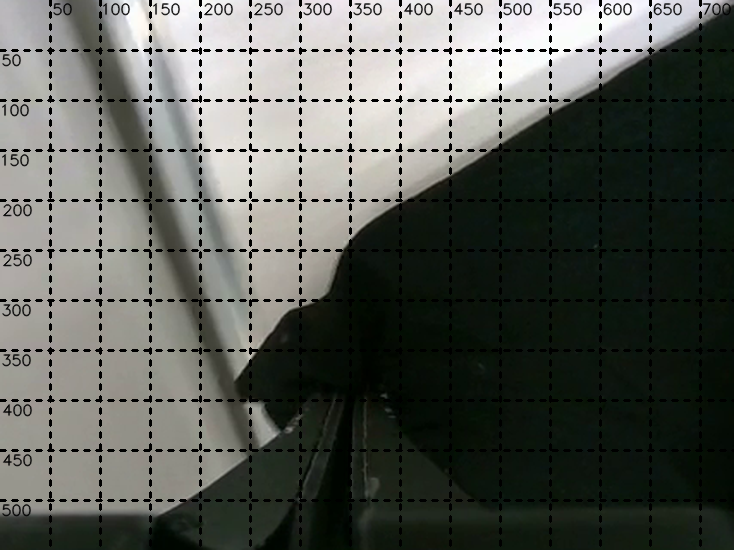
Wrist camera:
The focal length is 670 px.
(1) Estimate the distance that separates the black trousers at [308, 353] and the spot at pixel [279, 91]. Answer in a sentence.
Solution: distance from the black trousers at [308, 353] to the spot at pixel [279, 91] is roughly 55 mm
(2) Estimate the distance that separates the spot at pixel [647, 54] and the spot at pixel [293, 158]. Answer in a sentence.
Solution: A straight line from the spot at pixel [647, 54] to the spot at pixel [293, 158] would be 73 mm long.
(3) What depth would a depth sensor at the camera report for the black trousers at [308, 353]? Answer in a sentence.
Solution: The black trousers at [308, 353] have a depth from the camera of 148 mm.
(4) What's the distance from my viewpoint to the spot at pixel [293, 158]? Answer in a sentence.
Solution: The range from the camera to the spot at pixel [293, 158] is 143 mm.
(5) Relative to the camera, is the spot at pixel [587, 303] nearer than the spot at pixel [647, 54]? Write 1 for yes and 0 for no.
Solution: 0
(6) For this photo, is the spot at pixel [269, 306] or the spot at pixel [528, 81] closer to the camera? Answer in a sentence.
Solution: Comparing how far the spot at pixel [269, 306] and the spot at pixel [528, 81] are from the camera, the nearer is the spot at pixel [528, 81].
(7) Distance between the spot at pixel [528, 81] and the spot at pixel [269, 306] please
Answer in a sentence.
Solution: Measured in 3D, the distance from the spot at pixel [528, 81] to the spot at pixel [269, 306] is 76 mm.
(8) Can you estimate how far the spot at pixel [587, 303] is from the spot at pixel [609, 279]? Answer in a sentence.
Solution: Taking depth into account, the spot at pixel [609, 279] and the spot at pixel [587, 303] are 7 mm apart.
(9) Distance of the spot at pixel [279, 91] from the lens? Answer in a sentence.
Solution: As far as I can tell, the spot at pixel [279, 91] is 139 mm from the camera.
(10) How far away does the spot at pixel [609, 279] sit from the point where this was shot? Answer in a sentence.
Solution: In this image, the depth of the spot at pixel [609, 279] is roughly 150 mm.
